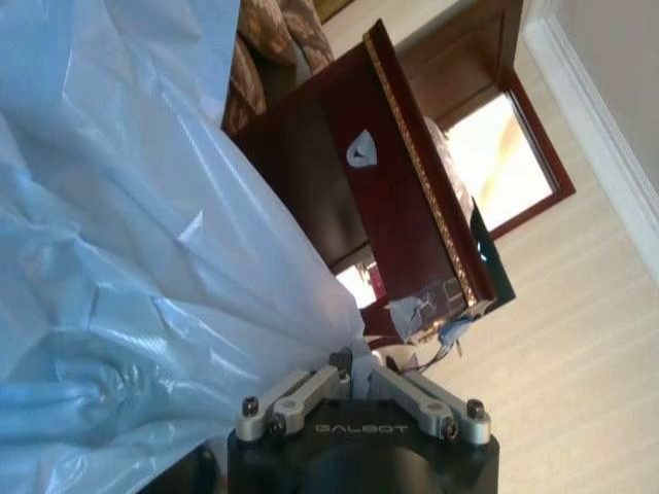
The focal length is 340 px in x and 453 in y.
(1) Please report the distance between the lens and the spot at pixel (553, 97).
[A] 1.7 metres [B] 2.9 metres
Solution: B
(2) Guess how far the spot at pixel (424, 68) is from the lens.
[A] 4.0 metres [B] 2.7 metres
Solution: B
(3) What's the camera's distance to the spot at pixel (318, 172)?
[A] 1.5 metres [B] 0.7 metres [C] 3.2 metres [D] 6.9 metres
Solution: B
